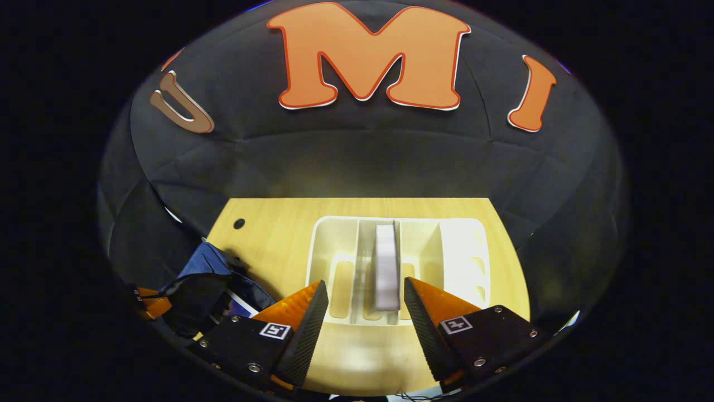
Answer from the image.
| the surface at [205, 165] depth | 42.4 cm |
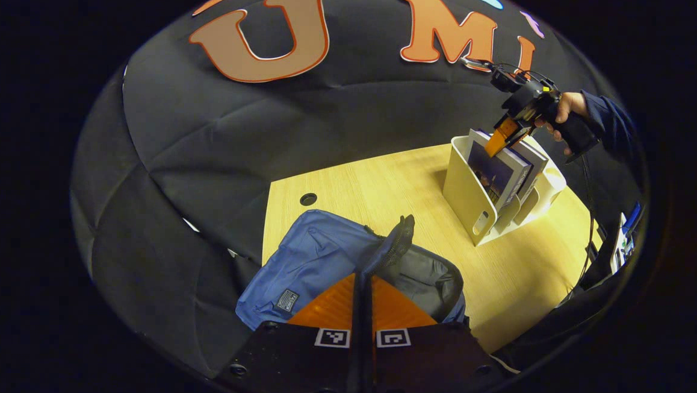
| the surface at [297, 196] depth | 64.0 cm |
